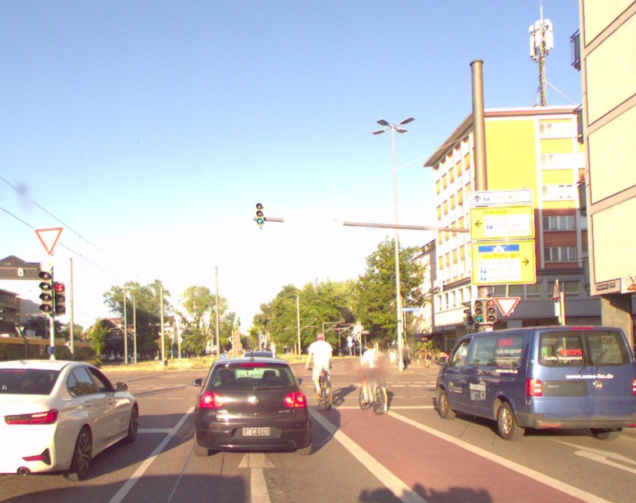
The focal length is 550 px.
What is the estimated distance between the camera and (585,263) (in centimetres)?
2244

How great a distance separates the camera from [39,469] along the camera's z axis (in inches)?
201

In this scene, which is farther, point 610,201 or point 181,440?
point 610,201

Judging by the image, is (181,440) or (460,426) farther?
(460,426)

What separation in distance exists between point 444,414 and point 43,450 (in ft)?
30.8

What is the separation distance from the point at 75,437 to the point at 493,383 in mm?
7403

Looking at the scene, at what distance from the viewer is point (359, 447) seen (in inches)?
333

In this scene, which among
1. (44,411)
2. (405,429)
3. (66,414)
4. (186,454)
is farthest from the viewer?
(405,429)

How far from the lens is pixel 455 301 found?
5942 centimetres

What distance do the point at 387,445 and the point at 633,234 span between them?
46.7 ft

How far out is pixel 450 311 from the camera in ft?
196

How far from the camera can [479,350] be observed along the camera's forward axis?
11209 mm

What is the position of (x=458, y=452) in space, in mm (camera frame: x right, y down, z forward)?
(2023, 2949, 8052)

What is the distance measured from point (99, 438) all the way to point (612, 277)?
1858 cm

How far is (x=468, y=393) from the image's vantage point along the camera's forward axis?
1108 cm

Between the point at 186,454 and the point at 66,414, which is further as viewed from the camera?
the point at 186,454

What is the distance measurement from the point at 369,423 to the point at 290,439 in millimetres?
4603

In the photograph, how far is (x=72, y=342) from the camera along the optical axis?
4986 centimetres

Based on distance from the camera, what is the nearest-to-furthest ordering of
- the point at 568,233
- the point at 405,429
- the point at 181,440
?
the point at 181,440 → the point at 405,429 → the point at 568,233

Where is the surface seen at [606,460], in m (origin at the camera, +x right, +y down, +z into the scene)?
(3.89, 2.87, 7.77)

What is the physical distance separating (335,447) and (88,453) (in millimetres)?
3895

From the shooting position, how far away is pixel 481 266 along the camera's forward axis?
66.5 feet

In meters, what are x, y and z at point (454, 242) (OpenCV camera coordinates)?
(13.69, -0.49, 60.91)
